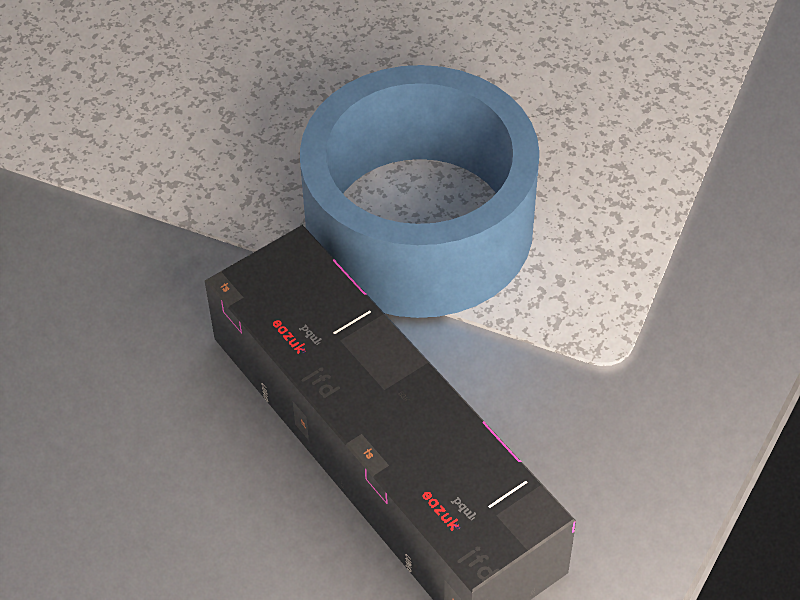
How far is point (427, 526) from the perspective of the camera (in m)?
0.588

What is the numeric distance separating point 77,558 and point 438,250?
181 mm

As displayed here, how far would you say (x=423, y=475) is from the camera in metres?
0.600

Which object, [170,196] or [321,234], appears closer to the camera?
[321,234]

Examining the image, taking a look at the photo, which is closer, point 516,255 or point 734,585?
point 516,255

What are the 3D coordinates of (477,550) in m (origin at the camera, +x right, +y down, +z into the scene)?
(0.027, 0.087, 0.582)

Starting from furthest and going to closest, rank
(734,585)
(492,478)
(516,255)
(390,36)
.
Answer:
(734,585) > (390,36) > (516,255) > (492,478)

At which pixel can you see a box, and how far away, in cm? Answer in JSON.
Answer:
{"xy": [388, 426], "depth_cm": 61.2}

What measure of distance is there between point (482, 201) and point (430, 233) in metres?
0.078

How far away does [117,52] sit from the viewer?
0.783m

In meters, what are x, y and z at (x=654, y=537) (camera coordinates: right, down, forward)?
(0.096, 0.089, 0.631)

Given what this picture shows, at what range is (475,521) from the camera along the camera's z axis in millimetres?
589

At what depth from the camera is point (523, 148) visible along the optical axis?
0.680 meters

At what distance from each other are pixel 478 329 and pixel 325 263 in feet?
0.242

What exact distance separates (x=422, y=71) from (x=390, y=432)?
174 millimetres

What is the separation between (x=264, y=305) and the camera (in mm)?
646

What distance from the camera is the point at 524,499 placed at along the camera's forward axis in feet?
1.947

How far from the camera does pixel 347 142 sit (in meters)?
0.709
